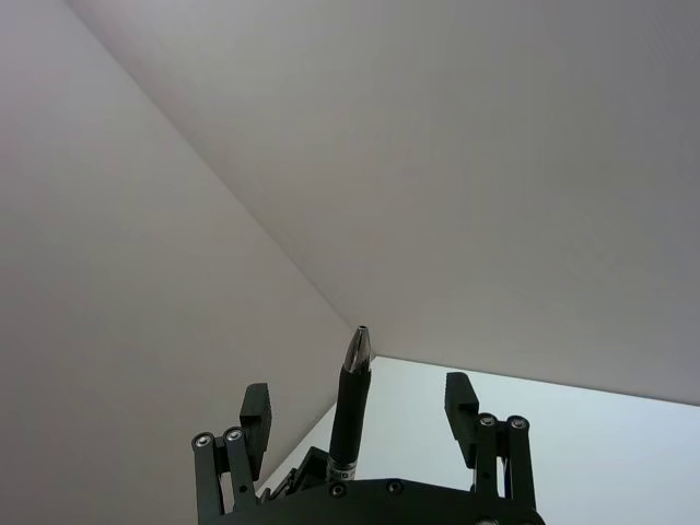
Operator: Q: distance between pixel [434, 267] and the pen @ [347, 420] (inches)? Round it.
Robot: That's roughly 14 in.
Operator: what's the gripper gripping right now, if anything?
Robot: nothing, its fingers are open
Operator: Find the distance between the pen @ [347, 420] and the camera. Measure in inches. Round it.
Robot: Estimated at 6 in.
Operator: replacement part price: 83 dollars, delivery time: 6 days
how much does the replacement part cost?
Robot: the replacement part costs 83 dollars.
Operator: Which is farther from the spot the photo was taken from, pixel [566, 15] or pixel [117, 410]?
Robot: Pixel [117, 410] is further.
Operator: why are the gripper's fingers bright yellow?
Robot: they aren't yellow, the gripper's fingers are black.
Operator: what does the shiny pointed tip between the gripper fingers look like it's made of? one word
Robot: metal
